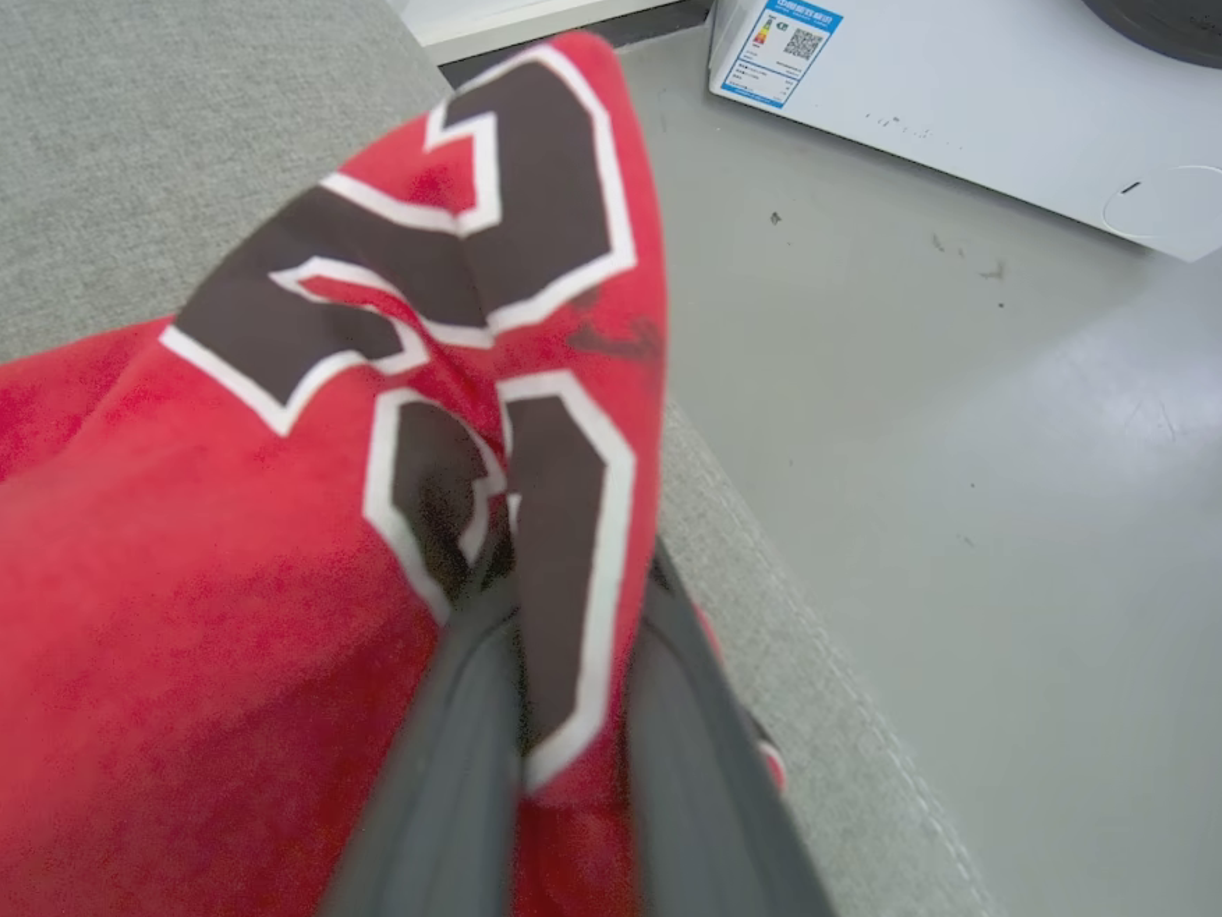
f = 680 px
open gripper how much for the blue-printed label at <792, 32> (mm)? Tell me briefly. Close to 76 millimeters.
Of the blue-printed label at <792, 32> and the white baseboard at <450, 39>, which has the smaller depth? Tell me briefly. Looks like the white baseboard.
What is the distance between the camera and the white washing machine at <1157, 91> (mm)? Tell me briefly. 640 millimeters, roughly.
